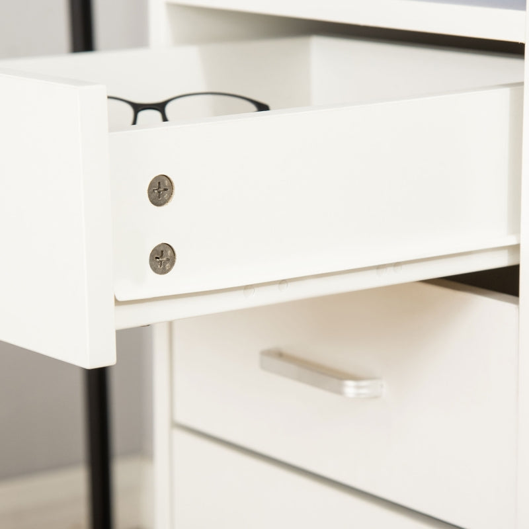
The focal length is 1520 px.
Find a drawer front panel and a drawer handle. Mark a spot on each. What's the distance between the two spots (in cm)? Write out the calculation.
Drawer front panel: at (382, 434), depth ≈ 103.3 cm
Drawer handle: at (319, 375), depth ≈ 102.7 cm
Offset across the image ≈ 5.9 cm
Depth offset = 103.3 − 102.7 = 0.6 cm
Straight-line distance = √(offset across the image² + depth offset²) = √(5.9² + 0.6²) = 5.9 cm
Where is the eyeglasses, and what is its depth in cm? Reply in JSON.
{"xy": [184, 106], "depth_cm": 110.7}
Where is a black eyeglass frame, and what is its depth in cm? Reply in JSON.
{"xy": [165, 102], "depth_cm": 105.0}
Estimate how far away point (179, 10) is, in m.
1.159
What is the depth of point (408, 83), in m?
1.108
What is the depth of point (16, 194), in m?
0.816
